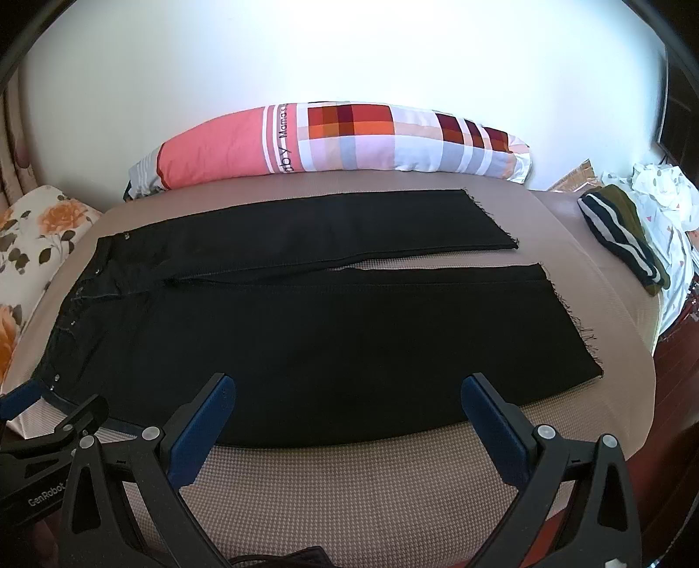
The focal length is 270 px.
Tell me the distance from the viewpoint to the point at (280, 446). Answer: 18.2 cm.
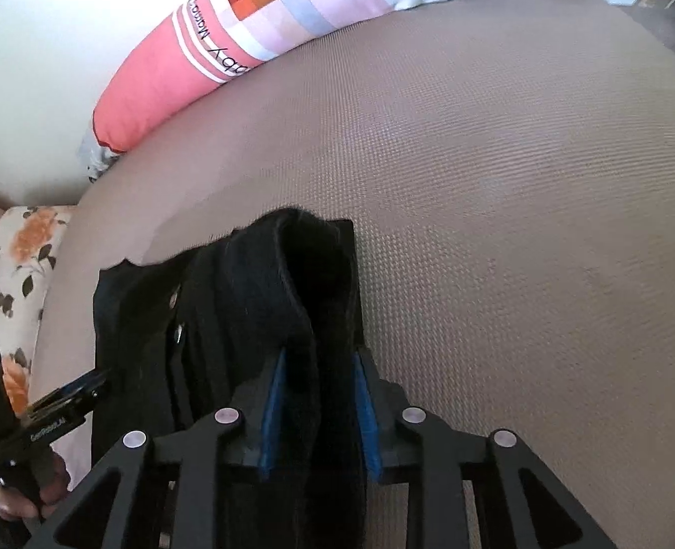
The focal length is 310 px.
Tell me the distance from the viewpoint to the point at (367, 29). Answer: 29.8 cm.
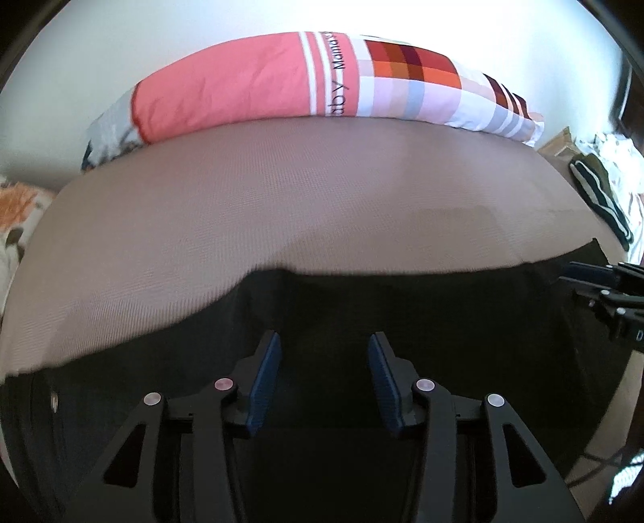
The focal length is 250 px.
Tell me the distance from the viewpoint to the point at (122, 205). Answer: 22.5 cm.
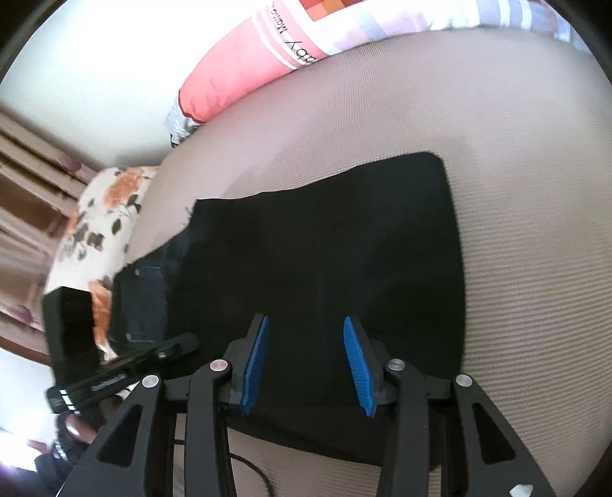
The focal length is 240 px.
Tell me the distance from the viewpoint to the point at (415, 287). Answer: 12.5 cm.
